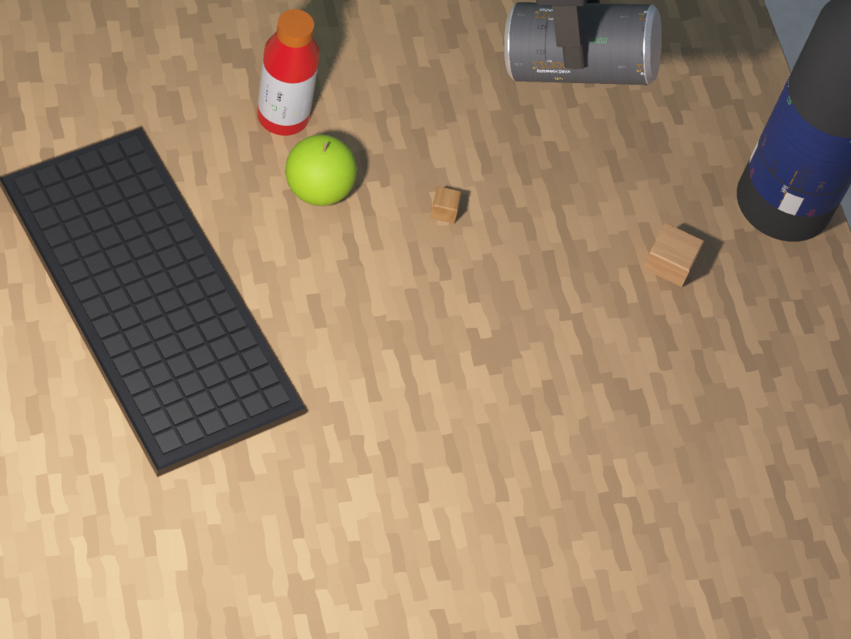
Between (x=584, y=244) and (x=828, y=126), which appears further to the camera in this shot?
(x=584, y=244)

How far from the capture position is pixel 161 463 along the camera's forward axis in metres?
1.57

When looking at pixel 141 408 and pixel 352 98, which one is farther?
pixel 352 98

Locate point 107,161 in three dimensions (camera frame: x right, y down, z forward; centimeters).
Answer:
(-26.7, -13.2, 169.9)

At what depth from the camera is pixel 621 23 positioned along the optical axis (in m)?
1.65

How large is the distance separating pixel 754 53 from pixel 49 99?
649 millimetres

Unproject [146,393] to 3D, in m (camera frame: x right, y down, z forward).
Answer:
(-0.220, 0.058, 1.592)

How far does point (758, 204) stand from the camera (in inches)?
69.33

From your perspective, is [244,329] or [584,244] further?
[584,244]

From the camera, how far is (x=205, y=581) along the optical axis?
1.54 metres

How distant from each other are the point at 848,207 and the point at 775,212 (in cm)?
121.5

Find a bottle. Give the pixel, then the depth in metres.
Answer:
(288, 75), 1.688 metres

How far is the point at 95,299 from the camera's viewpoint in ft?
5.34

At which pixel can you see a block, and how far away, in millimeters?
[673,255], 1722 millimeters

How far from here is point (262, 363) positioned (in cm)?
162.1

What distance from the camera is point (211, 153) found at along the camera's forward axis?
1740 millimetres

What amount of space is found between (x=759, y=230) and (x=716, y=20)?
23.6cm

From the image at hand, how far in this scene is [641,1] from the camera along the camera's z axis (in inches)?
74.80

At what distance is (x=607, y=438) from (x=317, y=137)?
1.146ft
